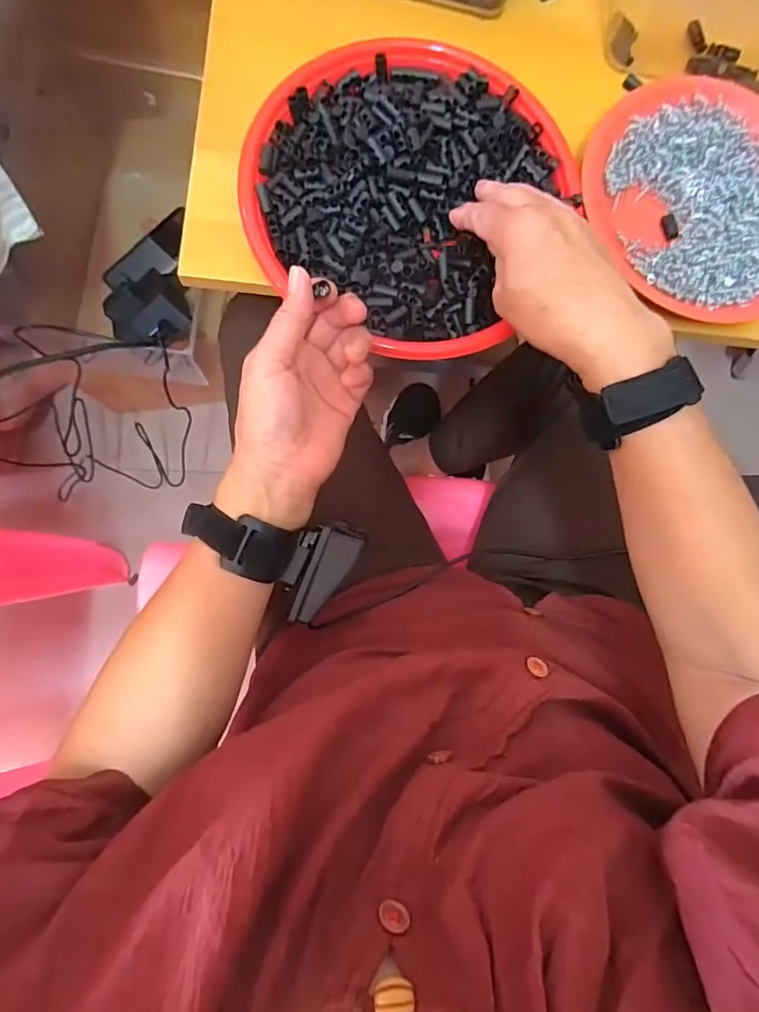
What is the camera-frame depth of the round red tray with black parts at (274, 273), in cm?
36.5
